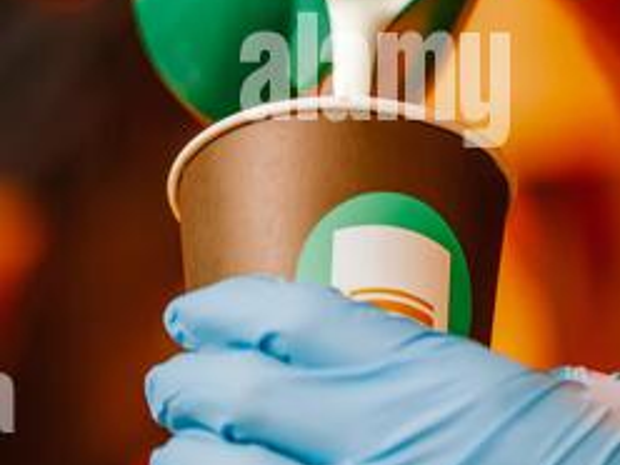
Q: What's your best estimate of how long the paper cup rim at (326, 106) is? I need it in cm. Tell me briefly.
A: Estimated 7.4 cm.
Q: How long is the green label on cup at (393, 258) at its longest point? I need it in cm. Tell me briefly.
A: I'd say 4.1 cm.
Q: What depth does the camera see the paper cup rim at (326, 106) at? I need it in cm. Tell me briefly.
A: Somewhere near 53.0 cm.
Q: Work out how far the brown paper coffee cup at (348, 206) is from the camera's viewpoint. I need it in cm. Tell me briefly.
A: About 53.1 cm.
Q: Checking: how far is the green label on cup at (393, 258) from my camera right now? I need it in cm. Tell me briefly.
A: It's about 52.8 cm away.
